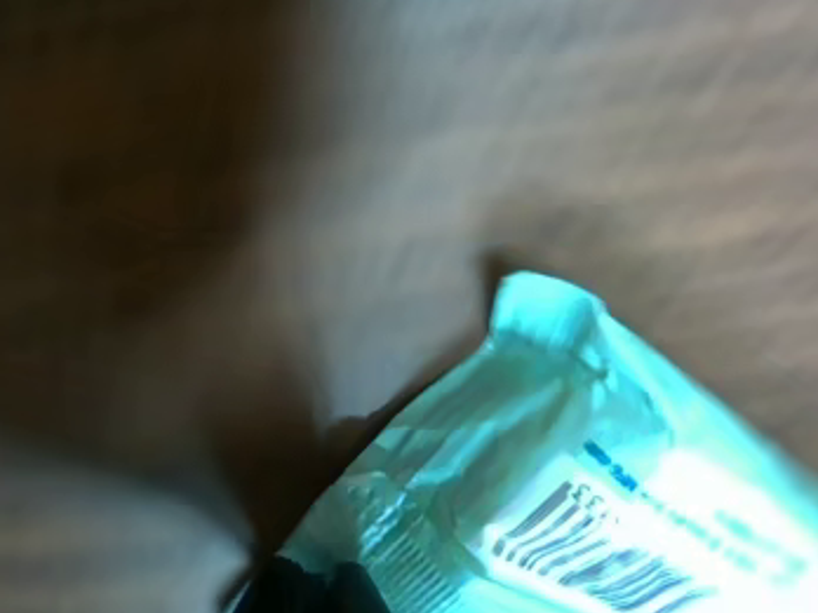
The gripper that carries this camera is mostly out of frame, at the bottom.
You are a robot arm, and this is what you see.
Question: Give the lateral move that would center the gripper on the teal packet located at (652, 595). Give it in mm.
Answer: 47 millimetres right

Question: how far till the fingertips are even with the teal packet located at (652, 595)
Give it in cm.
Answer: 0.5 centimetres

